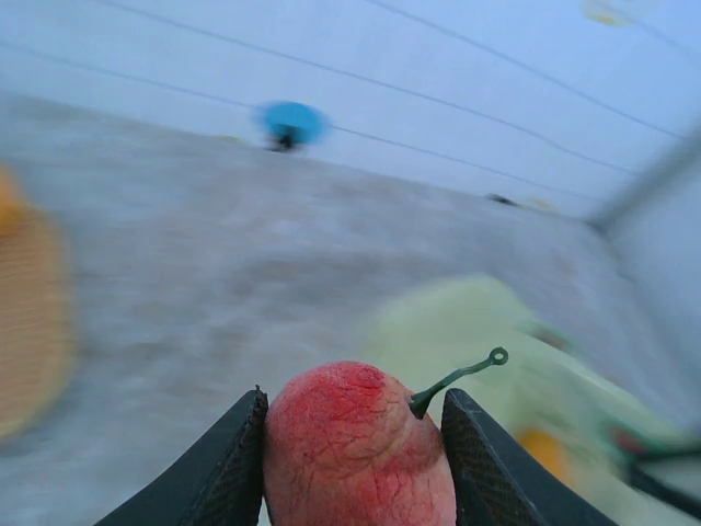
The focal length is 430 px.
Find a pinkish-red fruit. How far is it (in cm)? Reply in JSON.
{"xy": [352, 459], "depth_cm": 7.5}
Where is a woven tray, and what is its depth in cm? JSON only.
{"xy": [37, 345], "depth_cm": 28.1}
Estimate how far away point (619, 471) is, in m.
0.27
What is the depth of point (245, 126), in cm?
52.6
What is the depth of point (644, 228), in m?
0.77
